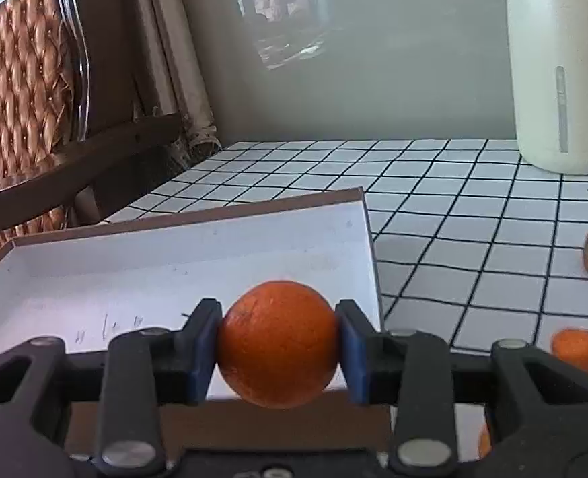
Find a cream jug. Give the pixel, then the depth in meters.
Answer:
(570, 31), 0.360 meters

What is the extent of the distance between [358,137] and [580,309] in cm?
45.9

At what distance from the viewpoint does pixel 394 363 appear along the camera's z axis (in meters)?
0.098

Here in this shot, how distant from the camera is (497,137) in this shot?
571 mm

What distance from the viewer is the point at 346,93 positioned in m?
0.657

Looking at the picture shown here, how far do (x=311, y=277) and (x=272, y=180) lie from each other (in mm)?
234

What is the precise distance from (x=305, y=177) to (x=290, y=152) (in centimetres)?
11.0

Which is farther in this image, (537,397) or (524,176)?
(524,176)

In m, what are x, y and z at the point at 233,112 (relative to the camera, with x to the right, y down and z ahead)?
(-0.095, -0.198, 0.771)

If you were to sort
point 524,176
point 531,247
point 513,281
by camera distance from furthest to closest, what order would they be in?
point 524,176 > point 531,247 > point 513,281

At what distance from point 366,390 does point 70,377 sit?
57 millimetres

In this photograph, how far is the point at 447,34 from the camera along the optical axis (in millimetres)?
547

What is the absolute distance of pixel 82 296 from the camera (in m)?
0.397

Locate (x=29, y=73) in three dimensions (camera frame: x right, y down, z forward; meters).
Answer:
(-0.417, -0.253, 0.682)

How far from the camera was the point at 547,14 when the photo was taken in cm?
36.7

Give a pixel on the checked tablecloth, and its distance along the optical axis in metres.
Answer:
[493,220], 0.384 metres

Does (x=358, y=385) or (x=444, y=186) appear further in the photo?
(x=444, y=186)

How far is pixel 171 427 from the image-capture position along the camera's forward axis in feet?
0.675

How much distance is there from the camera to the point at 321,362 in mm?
119
